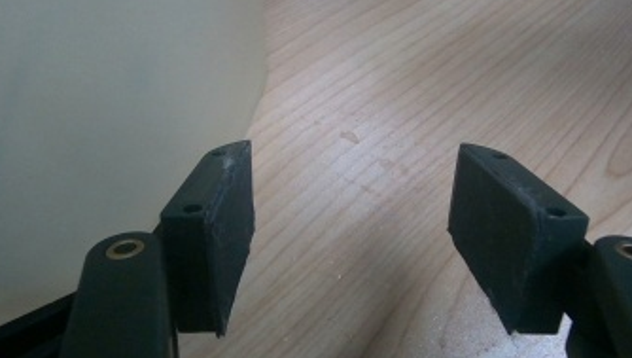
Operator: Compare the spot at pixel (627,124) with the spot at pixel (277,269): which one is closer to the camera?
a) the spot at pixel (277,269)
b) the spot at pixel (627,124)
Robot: a
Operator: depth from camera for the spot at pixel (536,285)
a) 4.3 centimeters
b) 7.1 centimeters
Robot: b
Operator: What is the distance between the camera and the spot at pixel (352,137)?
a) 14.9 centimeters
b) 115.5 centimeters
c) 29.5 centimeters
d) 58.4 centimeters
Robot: a
